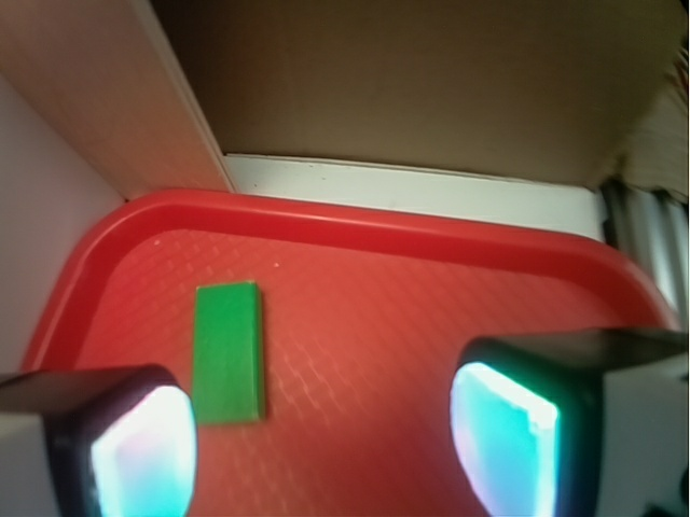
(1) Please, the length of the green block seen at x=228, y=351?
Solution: 0.063 m
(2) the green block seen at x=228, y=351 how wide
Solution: 0.032 m
